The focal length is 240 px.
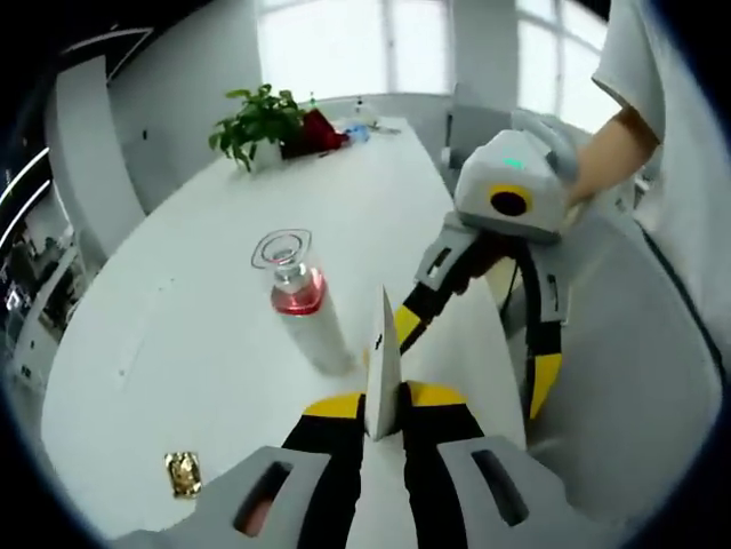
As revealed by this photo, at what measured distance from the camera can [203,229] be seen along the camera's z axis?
0.528 m

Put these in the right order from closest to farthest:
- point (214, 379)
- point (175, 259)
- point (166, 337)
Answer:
1. point (214, 379)
2. point (166, 337)
3. point (175, 259)

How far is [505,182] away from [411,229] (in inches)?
13.24

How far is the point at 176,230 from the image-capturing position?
1.818 ft

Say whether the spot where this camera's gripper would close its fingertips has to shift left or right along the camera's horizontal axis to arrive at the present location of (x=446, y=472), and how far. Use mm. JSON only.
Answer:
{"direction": "right", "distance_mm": 21}

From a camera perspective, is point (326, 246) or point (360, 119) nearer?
point (326, 246)

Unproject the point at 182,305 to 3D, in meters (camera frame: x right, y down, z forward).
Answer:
(-0.340, 0.059, 0.338)

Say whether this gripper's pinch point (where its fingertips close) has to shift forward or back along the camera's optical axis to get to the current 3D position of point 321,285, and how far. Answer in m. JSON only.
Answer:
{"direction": "forward", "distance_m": 0.055}

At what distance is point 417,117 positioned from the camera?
6.239 ft

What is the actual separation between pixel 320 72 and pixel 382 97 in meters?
0.632

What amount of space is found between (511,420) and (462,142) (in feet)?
5.819

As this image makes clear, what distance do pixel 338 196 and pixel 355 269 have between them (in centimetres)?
26.8

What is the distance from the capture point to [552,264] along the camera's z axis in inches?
5.37

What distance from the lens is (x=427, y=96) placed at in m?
1.754

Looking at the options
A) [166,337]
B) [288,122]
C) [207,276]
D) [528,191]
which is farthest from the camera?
[288,122]

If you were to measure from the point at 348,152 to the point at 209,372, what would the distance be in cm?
84.8

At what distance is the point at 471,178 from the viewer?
0.124 meters

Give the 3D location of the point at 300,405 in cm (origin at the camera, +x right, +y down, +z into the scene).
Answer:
(-7.6, 14.3, 22.8)

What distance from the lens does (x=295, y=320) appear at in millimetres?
172

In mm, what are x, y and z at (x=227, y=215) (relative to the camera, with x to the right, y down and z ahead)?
(-386, -156, 563)

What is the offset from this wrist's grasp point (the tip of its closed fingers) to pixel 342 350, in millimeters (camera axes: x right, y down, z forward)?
(-27, 29, 116)

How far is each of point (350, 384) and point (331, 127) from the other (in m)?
0.993

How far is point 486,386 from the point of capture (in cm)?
22.7

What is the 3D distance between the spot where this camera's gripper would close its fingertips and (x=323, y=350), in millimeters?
98

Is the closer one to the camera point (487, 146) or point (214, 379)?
point (487, 146)

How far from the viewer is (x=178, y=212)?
65.8cm

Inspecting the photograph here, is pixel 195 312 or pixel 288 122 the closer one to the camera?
pixel 195 312
